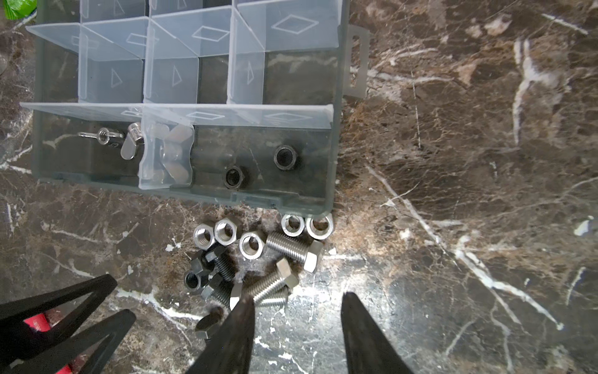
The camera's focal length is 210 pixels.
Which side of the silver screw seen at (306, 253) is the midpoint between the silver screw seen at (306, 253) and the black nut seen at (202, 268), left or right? left
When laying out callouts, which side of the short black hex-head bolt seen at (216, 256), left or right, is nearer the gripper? right
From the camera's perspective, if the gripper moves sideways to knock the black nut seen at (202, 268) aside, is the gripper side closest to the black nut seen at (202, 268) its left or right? left
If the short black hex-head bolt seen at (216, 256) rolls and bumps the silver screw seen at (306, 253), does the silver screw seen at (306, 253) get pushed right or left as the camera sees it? right
